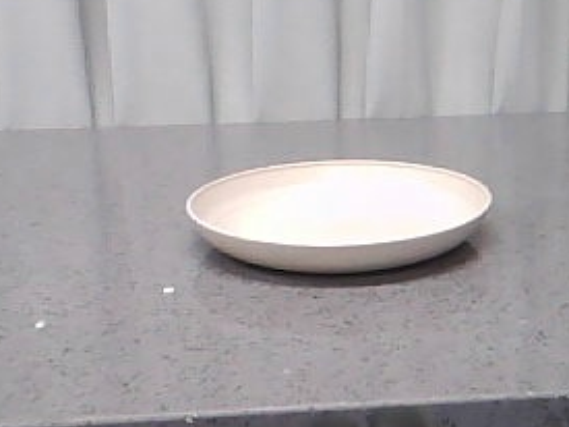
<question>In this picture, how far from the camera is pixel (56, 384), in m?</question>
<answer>0.484 m.</answer>
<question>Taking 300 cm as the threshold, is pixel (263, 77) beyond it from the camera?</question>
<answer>No.</answer>
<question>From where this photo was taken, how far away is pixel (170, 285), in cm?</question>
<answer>60.6 cm.</answer>
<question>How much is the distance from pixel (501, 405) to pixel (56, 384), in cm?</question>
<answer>20.4 cm.</answer>
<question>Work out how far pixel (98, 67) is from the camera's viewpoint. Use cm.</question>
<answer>105.8 cm.</answer>
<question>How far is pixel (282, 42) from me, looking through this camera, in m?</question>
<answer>1.040 m.</answer>
